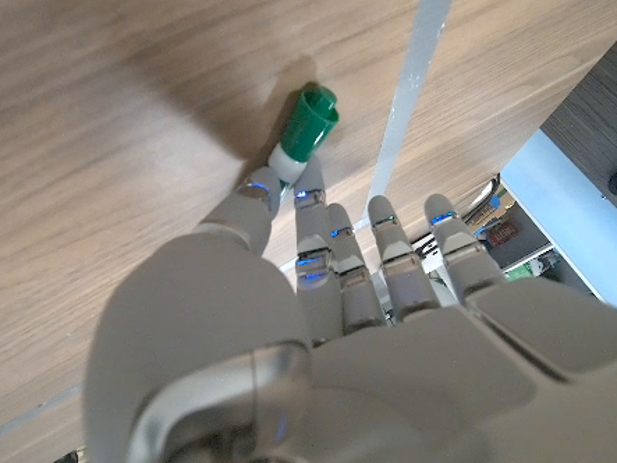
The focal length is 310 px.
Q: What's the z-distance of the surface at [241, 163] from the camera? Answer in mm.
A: 148 millimetres.
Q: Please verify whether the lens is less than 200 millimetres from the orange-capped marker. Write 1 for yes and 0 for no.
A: Orange-capped marker not visible.
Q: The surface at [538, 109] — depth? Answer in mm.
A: 309 millimetres.
